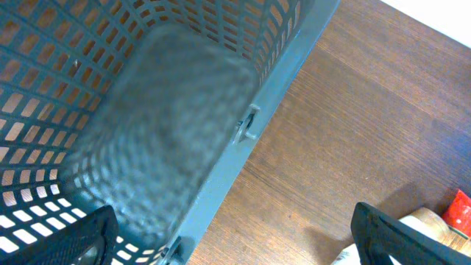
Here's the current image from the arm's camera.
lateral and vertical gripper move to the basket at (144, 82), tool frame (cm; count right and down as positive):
-16.4, 3.3
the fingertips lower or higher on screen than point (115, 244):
higher
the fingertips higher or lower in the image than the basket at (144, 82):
lower
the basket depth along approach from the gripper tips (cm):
35.0
